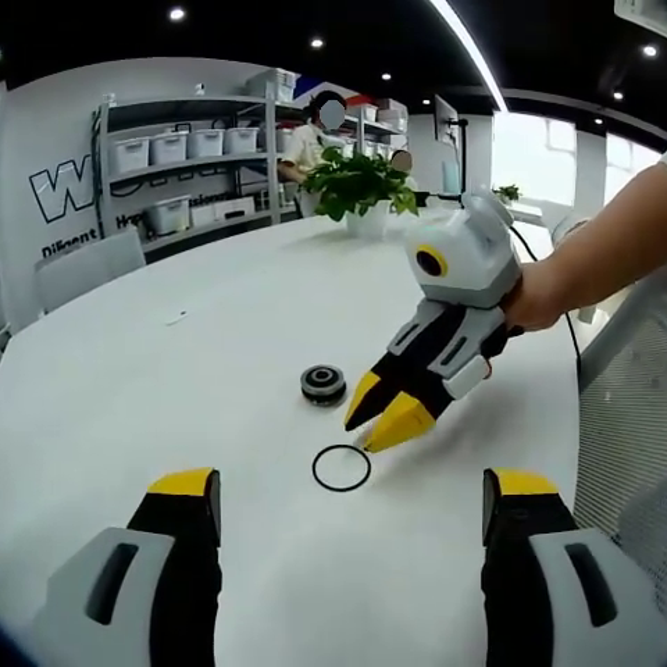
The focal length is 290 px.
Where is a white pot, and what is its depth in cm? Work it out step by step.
Position in the image: (367, 225)
Endpoints: (346, 220), (388, 220)
Span in pixels = 388 − 346 = 42 px
True span ≈ 13.3 cm
Depth = focal length × true span ÷ span in pixels = 290 × 13.3 ÷ 42 = 91.8 cm
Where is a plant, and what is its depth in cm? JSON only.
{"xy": [352, 184], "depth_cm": 78.9}
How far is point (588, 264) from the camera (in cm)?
20.2
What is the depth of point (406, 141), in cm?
428.2
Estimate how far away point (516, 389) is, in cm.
28.0
